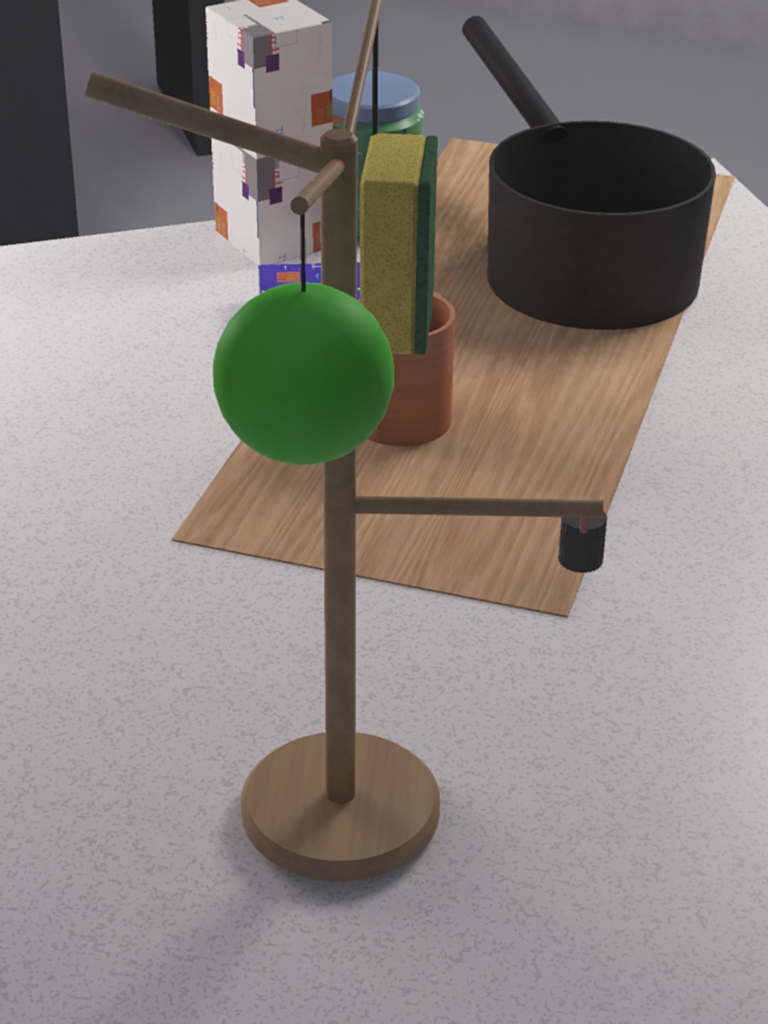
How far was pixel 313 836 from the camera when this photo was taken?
957mm

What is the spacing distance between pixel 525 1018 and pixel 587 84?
3.060 metres

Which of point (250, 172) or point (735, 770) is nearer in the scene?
point (735, 770)

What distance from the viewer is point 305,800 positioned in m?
0.979

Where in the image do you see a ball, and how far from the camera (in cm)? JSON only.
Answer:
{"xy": [303, 374], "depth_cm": 66.7}

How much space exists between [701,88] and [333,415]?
3209mm

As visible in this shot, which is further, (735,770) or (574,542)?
(735,770)

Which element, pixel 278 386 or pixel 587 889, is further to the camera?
pixel 587 889

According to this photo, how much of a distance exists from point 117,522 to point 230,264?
36.0cm

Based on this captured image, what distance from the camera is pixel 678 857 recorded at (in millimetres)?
967

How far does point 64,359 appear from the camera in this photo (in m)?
1.376

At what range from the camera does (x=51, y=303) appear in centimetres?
144.5

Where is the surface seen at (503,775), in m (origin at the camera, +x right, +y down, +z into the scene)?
(0.064, 0.141, 1.016)

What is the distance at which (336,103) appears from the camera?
147.8 centimetres

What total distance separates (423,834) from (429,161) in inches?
13.23

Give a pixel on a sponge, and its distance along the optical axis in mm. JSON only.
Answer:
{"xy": [399, 237], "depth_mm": 930}

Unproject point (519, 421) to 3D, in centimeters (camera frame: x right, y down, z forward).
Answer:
(9.3, -6.2, 130.9)

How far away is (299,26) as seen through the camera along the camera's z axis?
1410 millimetres

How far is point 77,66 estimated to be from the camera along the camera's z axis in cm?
377.8
